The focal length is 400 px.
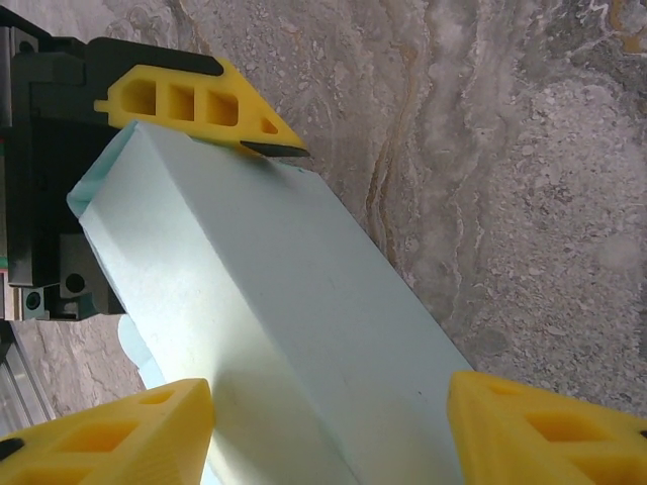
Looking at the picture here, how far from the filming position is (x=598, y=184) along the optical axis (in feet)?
0.45

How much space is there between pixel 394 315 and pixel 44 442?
0.10 m

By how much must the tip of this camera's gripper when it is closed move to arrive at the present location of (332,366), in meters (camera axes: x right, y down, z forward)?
(0.001, -0.005, 0.003)

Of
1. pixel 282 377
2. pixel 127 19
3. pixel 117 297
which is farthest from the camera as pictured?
pixel 127 19

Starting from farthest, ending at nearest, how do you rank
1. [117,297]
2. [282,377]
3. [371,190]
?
[371,190], [117,297], [282,377]

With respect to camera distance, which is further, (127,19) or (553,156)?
(127,19)

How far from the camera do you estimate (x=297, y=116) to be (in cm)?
20.1

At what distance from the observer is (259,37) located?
213 mm

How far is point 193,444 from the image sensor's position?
3.25 inches

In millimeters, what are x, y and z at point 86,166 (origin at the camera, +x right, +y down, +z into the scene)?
(-82, -26, 134)

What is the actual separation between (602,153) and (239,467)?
0.15 meters

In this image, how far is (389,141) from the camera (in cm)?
17.6

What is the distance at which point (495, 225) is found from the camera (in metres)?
0.15

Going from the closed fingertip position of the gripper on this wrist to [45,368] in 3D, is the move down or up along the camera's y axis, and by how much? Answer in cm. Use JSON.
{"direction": "down", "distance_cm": 7.3}

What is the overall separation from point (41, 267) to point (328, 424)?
0.332 ft

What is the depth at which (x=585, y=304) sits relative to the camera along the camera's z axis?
0.14 m

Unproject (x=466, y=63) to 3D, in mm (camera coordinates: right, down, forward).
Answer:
(57, -73, 159)

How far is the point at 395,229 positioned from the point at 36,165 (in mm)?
133

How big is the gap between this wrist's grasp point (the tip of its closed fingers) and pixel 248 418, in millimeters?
20

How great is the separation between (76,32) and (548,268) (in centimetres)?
36.3

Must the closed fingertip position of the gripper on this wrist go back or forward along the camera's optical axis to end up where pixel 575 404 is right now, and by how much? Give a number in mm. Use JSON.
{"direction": "back", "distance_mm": 22}

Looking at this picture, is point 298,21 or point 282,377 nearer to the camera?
point 282,377

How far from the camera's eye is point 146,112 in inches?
4.96

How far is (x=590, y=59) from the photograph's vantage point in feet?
0.45

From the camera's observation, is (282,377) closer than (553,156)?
Yes

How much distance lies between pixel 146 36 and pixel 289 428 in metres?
0.27

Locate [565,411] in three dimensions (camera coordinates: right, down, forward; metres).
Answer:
(0.043, 0.030, 0.070)
